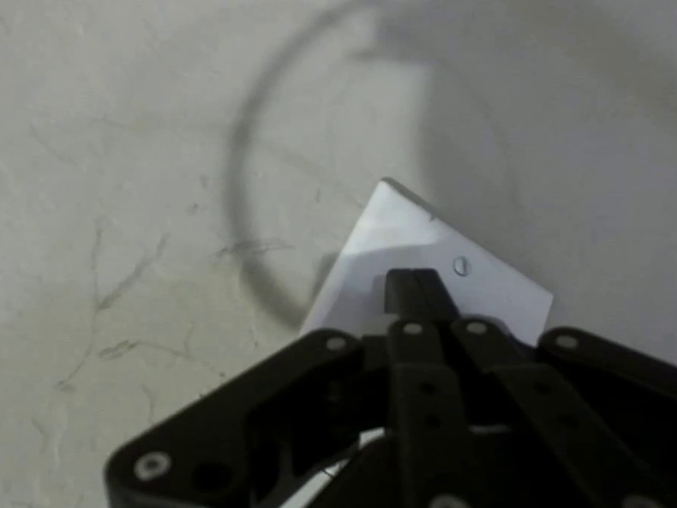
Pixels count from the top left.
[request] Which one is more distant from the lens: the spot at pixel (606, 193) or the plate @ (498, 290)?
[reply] the spot at pixel (606, 193)
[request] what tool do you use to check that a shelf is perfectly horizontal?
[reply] a spirit level
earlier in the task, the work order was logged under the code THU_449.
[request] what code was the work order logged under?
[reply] THU_449
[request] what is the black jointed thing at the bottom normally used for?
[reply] it's used for grabbing and holding objects.
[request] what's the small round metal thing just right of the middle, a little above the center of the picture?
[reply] it's the head of a slotted screw.
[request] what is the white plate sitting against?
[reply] it's against a pale, scuffed surface that looks like a wall.
